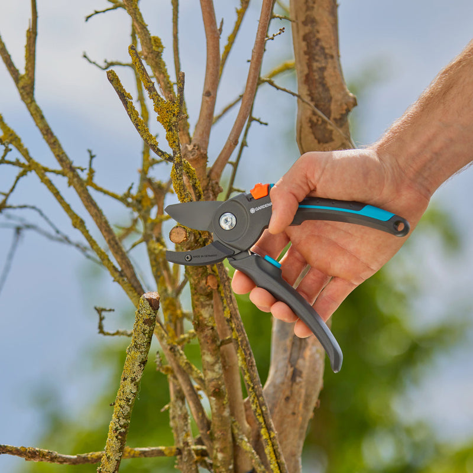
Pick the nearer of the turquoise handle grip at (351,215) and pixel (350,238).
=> The turquoise handle grip at (351,215).
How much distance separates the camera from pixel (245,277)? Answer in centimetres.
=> About 61.1cm.
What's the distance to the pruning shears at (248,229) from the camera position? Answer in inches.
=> About 23.1in.
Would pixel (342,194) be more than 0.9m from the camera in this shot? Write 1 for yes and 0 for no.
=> 0
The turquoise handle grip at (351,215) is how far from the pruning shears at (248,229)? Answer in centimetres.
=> About 8.7cm.
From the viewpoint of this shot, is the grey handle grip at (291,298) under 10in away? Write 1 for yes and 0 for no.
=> 0
